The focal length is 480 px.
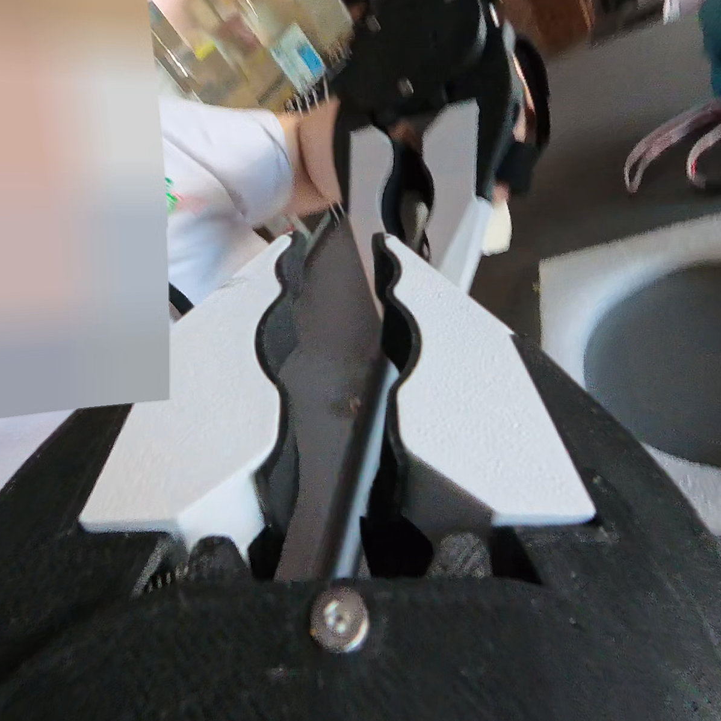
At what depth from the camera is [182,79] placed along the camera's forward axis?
117.86 inches

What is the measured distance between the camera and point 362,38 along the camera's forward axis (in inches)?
8.33

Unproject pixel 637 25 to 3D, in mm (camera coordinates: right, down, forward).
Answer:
(870, -1060, 1381)

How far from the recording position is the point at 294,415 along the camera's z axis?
0.29 metres

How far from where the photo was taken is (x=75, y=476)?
0.07m

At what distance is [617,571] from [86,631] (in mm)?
59

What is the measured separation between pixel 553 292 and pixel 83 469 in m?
0.20

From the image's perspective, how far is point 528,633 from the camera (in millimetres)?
55

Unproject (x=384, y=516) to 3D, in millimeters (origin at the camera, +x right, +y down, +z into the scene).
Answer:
(10, 60, 215)

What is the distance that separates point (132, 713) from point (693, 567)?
0.206 feet

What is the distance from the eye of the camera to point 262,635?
0.05 meters

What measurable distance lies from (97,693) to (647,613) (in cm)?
5.7

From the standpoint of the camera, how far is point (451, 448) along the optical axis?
76 millimetres

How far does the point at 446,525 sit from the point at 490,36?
0.631ft

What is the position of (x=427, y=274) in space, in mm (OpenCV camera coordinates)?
(16, -22, 112)

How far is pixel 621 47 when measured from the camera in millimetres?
328

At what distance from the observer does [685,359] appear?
0.18 meters
